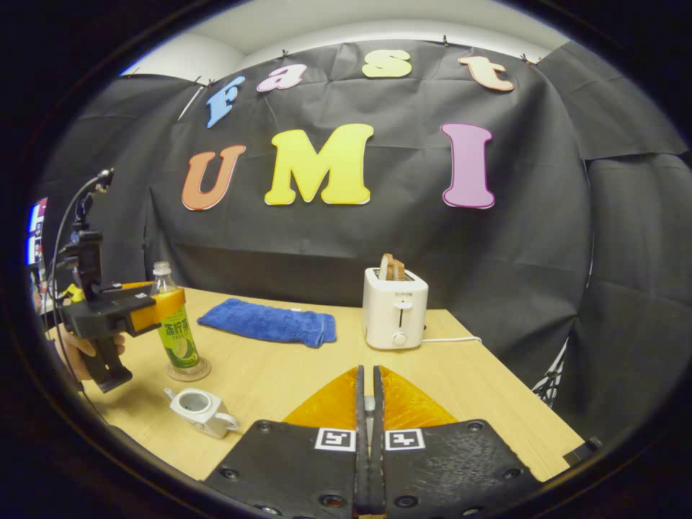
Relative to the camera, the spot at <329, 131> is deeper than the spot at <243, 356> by 27.4 centimetres.
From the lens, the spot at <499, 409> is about 22.4 centimetres away.
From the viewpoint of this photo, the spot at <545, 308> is 51.3 centimetres away.
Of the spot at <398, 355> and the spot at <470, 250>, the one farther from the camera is the spot at <470, 250>.
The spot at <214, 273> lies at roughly 85.6 centimetres from the camera.
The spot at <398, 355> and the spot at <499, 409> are 25.1 centimetres apart.
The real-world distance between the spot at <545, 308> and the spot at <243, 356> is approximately 82.2 centimetres.
